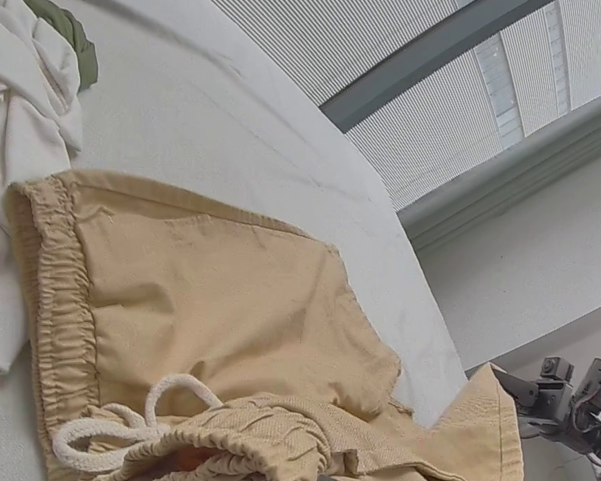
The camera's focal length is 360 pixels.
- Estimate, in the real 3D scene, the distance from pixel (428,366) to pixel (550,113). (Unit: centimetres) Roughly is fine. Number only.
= 168
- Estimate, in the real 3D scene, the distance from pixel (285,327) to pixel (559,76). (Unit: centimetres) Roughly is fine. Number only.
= 192
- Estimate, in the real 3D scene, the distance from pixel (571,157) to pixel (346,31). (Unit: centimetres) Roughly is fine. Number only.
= 144
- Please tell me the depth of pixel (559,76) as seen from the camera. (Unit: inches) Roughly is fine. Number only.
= 57
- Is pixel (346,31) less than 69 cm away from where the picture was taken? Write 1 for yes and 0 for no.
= 0
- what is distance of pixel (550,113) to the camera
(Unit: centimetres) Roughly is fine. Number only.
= 163
